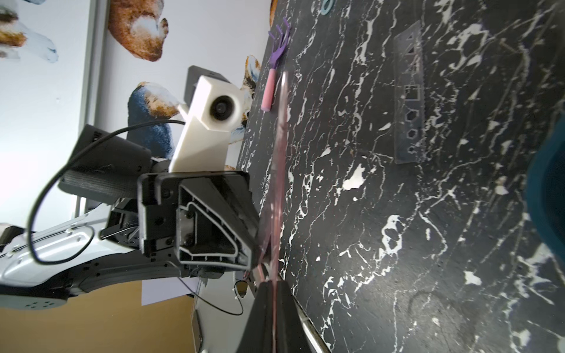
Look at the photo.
From the camera, how far is pixel (253,324)?
a) 5.4 inches
b) 2.7 inches
c) 11.1 inches
Answer: b
Depth estimate for pixel (206,87), please.
a) 6.4 inches
b) 19.4 inches
c) 9.3 inches
d) 13.4 inches
Answer: a
Distance of pixel (187,65) from the lens?
a) 46.2 inches
b) 23.9 inches
Answer: b
In this image, which is closer: pixel (471,97) or pixel (335,310)?
a) pixel (471,97)
b) pixel (335,310)
Answer: a
I'd like the distance from the camera to pixel (81,24).
a) 18.7 inches
b) 35.5 inches
Answer: a
